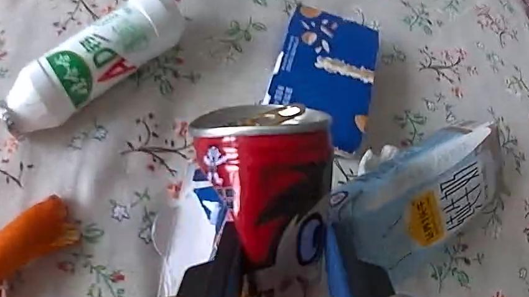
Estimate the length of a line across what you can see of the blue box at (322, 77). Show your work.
Physical span ≈ 6.0 cm
Edge pixels: (275, 62), (372, 94)
Apparent span = sqrt((372 - 275)^2 + (94 - 62)^2) = 102 px
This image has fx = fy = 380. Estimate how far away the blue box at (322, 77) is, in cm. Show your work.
Depth = focal length * physical span / apparent span = 380 * 6.0 / 102 = 22.4 cm
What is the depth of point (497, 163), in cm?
20.4
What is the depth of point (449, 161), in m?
0.19
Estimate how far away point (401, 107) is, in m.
0.26
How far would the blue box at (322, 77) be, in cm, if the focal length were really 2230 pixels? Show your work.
Depth = focal length * physical span / apparent span = 2230 * 6.0 / 102 = 131.2 cm
